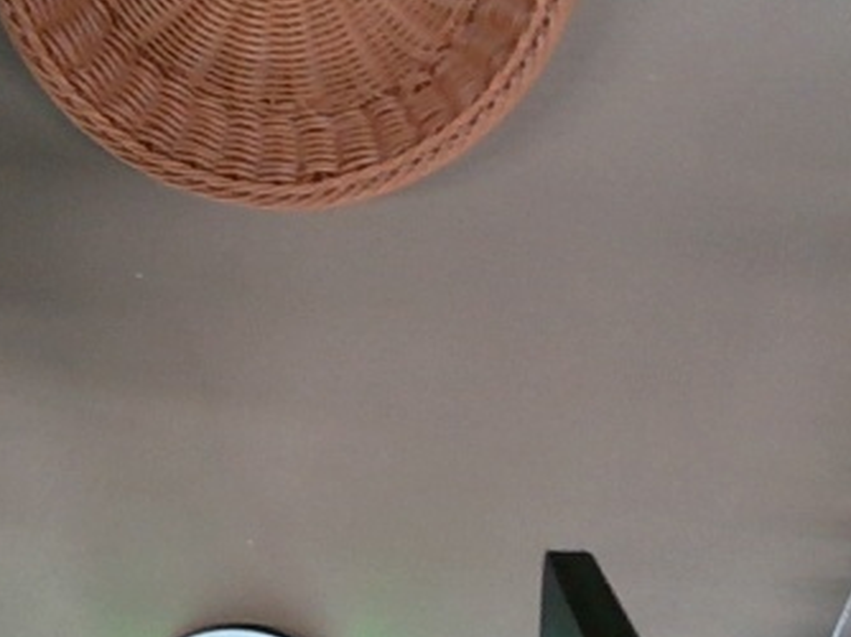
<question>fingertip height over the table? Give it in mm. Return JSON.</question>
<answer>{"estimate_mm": 408}</answer>
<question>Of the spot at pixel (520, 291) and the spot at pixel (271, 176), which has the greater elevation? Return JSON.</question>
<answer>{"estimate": "spot at pixel (271, 176)"}</answer>
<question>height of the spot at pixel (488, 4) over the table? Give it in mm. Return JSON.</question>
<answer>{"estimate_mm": 19}</answer>
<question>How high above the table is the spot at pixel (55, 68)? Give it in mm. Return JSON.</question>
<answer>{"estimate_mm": 49}</answer>
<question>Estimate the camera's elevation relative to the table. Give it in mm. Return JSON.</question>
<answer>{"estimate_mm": 532}</answer>
